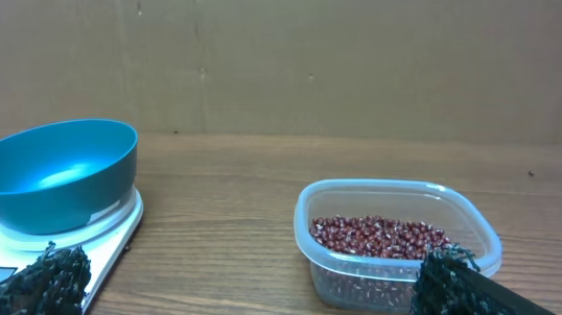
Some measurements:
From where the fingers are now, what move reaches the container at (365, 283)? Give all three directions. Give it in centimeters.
Right 8.1 centimetres; down 12.9 centimetres; forward 11.6 centimetres.
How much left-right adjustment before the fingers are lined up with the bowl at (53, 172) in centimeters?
Left 25.5 centimetres.
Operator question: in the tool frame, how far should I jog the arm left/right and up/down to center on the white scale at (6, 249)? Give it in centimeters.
Left 25.0 centimetres; down 16.4 centimetres.
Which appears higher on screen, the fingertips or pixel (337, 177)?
Pixel (337, 177).
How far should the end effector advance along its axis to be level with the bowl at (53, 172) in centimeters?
~29.5 centimetres.
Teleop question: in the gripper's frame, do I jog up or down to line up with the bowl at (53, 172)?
Down.
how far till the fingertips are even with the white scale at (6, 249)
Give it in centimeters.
~18.7 centimetres.
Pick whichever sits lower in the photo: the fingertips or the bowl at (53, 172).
The fingertips.
